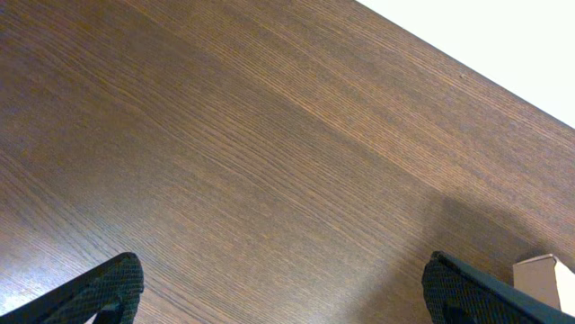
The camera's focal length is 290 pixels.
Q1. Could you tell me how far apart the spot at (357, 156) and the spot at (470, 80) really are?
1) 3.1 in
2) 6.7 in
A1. 2) 6.7 in

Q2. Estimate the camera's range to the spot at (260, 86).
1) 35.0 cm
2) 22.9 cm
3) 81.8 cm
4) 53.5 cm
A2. 1) 35.0 cm

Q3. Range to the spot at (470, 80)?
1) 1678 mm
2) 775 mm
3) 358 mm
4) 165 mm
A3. 3) 358 mm

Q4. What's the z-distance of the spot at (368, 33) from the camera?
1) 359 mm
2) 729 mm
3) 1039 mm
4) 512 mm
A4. 1) 359 mm

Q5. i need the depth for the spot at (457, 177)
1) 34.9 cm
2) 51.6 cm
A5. 1) 34.9 cm

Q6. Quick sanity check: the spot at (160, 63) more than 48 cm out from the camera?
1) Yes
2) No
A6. 2) No

